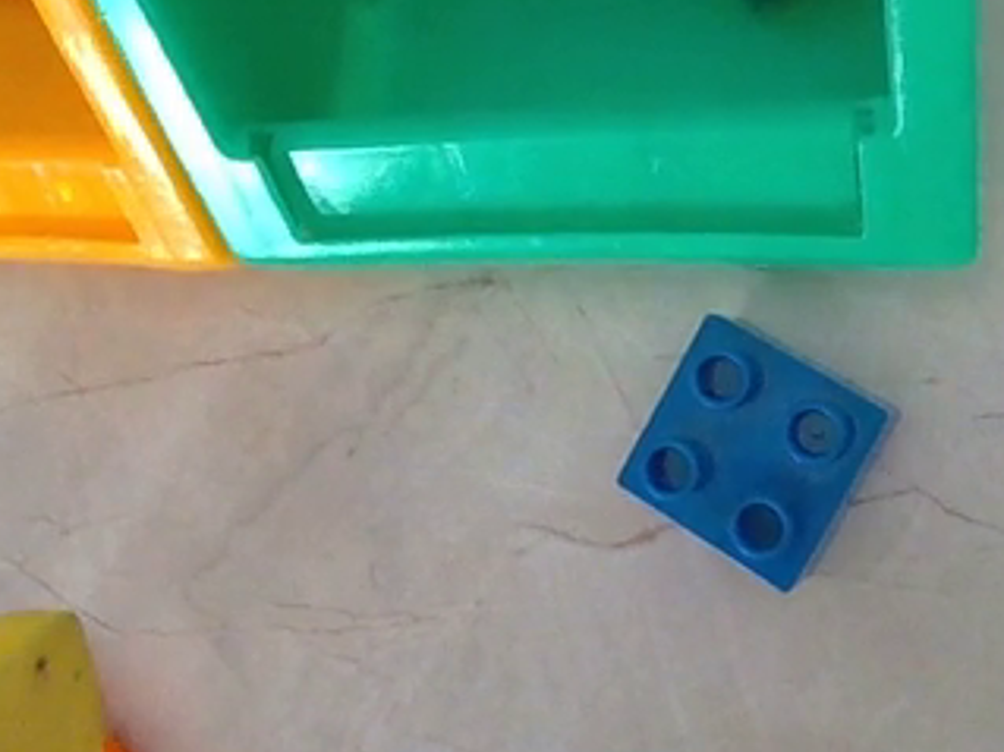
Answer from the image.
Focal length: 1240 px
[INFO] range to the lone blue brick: 0.188 metres
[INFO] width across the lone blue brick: 0.032 metres
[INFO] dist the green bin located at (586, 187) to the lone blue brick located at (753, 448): 0.047 metres
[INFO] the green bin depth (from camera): 0.184 metres
